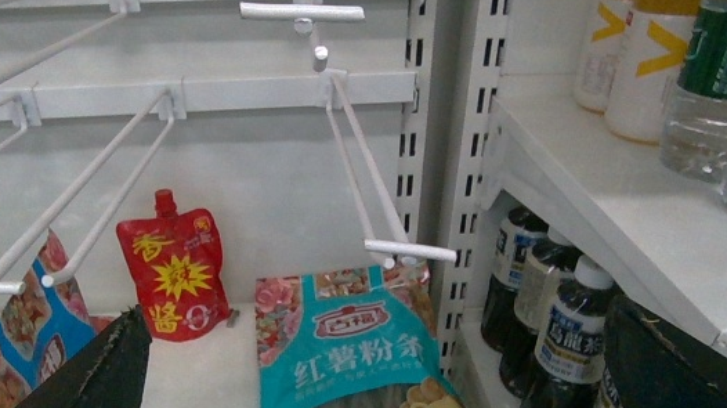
Measured left/right from the fingertips, the green label sits 247 mm to the right.
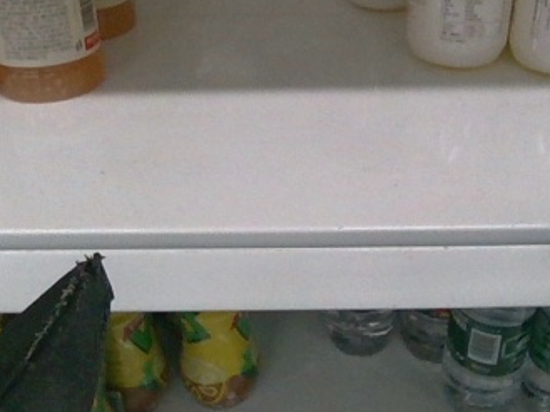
Measured left/right from the fingertips, the green label at (490, 350) sits 120 mm to the right.
